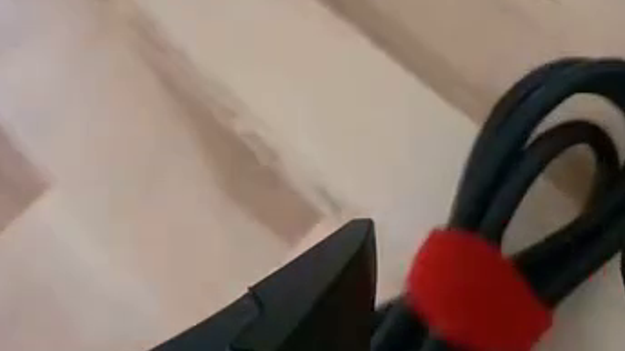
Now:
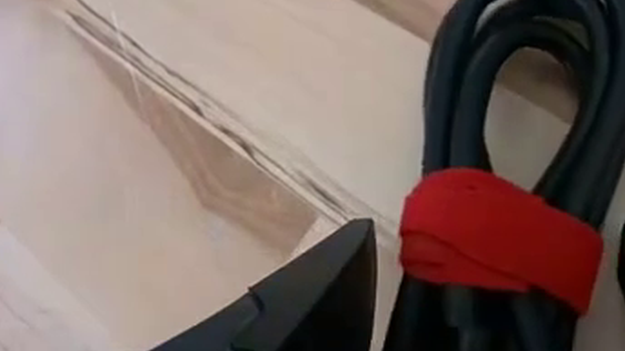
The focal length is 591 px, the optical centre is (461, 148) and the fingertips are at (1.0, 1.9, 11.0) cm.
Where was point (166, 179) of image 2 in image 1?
[198, 169]
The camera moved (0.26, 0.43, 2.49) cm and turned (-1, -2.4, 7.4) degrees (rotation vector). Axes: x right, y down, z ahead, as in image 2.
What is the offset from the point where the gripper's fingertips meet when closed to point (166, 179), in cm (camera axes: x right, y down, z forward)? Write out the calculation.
Match in image 1: (198, 169)
Lens distortion: small
Corrected for the turn = (198, 169) rotated by (1, 2.4, -7.4) degrees = (231, 190)
Disparity in x = 231 - 166 = 65 px
Pixels from centre = 231 - 461 = -230 px
Depth = (focal length * move right - pixels from centre * move ahead) / disparity = (591 * 0.26 - (-230) * 2.49) / 65 = (153.66 - (-572.7)) / 65 = 726.36 / 65 = 11.2 cm
Right of the camera = (x - centre x) * depth / focal length = (166 - 461) * 11.2 / 591 = -5.6 cm
Down from the camera = (y - centre y) * depth / focal length = (179 - 148) * 11.2 / 591 = 0.6 cm
From the fingertips = (right, down, depth) - fingertips = (-5.6, 0.6, 11.2) - (1.0, 1.9, 11.0) = (-6.6, -1.3, 0.2) cm
Between the fingers? no
